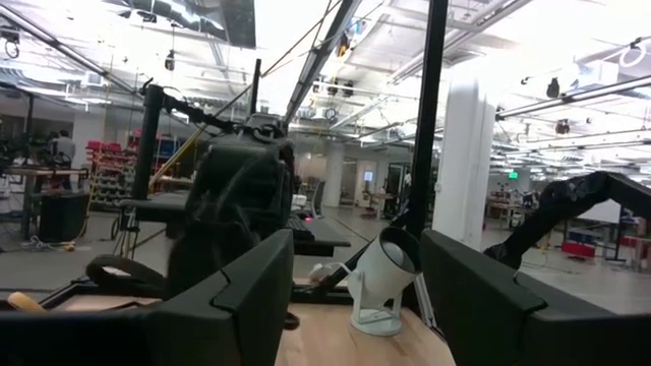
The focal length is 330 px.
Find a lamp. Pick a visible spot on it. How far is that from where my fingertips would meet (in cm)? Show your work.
Where the fingertips would meet: pixel (359, 243), depth ≈ 11.0 cm
Lamp: pixel (388, 269), depth ≈ 61.0 cm
Forward = object depth − fingertip depth = 61.0 − 11.0 = 50.0 cm
Right of the fingertips ≈ 10.0 cm
Down from the fingertips ≈ 13.6 cm
Total distance = √(forward² + right² + down²) = √(50.0² + 10.0² + 13.6²) = 52.8 cm
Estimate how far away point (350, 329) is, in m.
0.646
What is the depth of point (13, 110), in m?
4.482
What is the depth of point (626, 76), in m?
3.726
